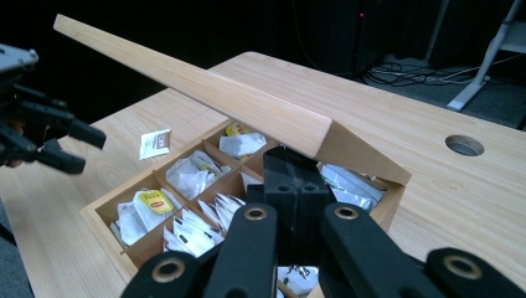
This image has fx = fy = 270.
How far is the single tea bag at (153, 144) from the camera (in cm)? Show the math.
Physical size ≈ 4.9 cm
Endpoints: (140, 147), (169, 141)
Size in the image = √((169 - 140)² + (147 - 141)²) = 30 px
Distance from the camera = focal length · physical size / size in the image = 270 · 4.9 / 30 = 44.1 cm
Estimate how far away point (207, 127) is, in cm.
48.1
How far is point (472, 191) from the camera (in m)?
0.336
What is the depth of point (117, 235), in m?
0.264
